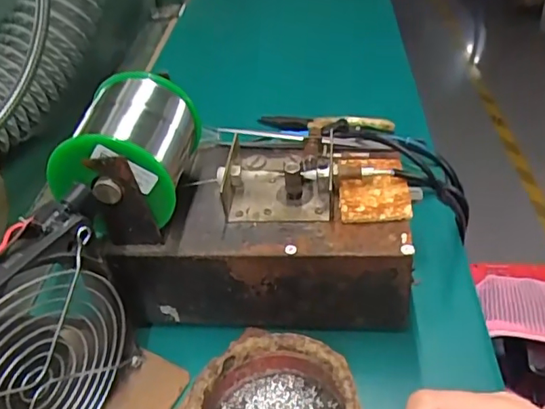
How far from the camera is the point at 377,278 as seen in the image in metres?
0.30

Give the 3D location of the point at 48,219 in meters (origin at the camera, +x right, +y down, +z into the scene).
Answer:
(-0.104, 0.007, 0.249)

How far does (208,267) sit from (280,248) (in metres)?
0.04

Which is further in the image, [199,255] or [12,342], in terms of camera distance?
[199,255]

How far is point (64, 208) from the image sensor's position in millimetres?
252

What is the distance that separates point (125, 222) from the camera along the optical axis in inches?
11.92

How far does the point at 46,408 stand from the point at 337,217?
0.604ft

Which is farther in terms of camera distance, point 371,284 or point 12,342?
point 371,284

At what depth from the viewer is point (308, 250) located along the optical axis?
29.9 cm

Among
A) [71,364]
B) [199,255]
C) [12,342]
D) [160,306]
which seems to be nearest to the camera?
[12,342]

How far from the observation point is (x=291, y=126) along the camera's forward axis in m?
0.51

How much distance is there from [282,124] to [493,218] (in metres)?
1.23

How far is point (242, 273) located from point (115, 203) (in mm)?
81

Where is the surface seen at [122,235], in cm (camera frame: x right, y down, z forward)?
(-8.7, 1.8, 31.1)

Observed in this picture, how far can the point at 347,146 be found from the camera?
367mm

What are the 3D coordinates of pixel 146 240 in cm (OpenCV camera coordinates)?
(-7.3, 2.1, 31.2)

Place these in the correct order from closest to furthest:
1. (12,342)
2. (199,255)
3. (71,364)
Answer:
(12,342) → (71,364) → (199,255)

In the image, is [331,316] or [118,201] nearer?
[118,201]

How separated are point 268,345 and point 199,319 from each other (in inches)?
2.62

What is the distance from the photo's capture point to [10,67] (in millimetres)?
508

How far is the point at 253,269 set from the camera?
0.31 m

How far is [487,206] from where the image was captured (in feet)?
5.08

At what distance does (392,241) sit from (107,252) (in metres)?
0.16
